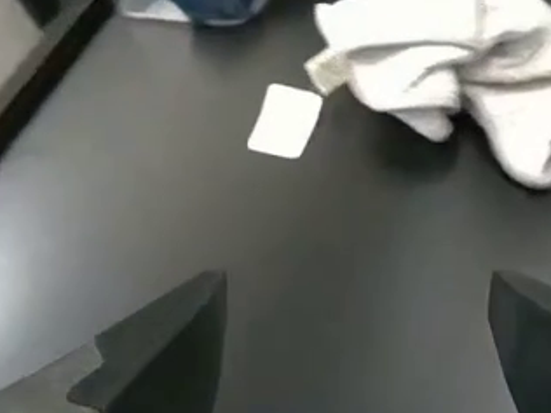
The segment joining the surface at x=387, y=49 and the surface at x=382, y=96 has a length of 3 centimeters.
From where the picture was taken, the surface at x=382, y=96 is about 33 centimeters away.
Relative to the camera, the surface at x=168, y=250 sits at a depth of 36 centimeters.
